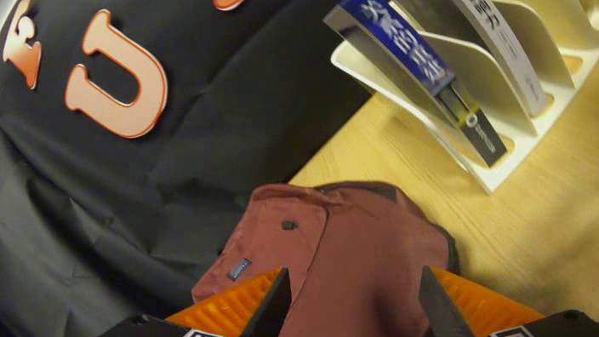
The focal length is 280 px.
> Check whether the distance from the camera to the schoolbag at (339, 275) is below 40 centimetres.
Yes
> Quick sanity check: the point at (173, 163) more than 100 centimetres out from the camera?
No
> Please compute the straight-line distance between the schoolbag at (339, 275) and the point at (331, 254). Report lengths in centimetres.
3.1
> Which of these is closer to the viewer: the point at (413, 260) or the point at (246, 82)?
point at (413, 260)
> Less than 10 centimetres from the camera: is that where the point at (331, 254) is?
No
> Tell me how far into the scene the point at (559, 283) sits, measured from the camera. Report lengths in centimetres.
13.1
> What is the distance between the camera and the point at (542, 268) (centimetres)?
15.5
